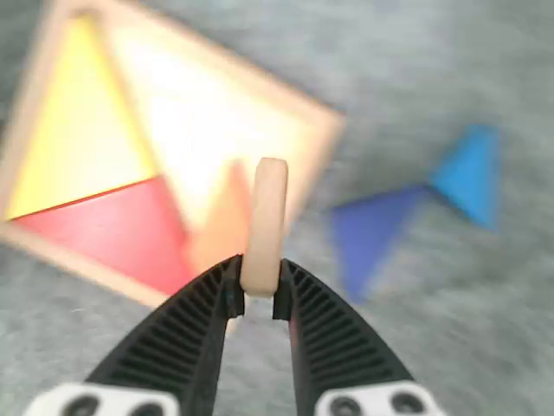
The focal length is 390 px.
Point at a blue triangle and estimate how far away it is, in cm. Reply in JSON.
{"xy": [366, 224], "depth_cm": 18.1}
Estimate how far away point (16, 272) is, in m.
0.189
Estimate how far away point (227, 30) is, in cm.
16.5
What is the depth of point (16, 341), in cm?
19.9
